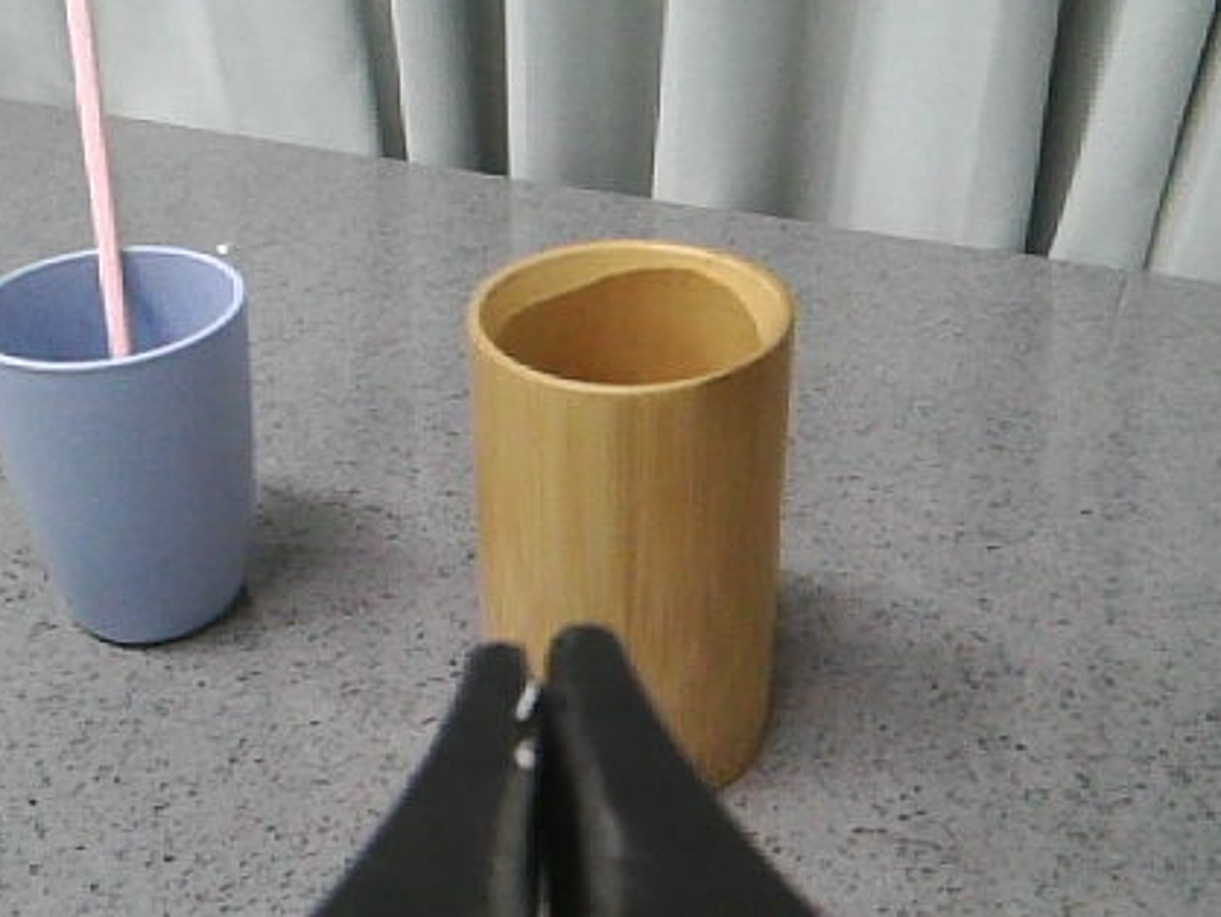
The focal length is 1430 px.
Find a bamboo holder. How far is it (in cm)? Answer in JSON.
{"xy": [632, 357], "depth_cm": 39.5}
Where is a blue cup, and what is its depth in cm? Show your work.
Position in the image: (124, 451)
Endpoints: (5, 459), (252, 434)
Span in the image = √((252 - 5)² + (459 - 434)²) = 248 px
Actual span ≈ 6.8 cm
Distance = focal length · actual span / span in the image = 1430 · 6.8 / 248 = 39.2 cm
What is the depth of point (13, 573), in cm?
47.2
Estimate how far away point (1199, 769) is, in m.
0.39
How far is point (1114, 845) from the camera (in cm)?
36.5
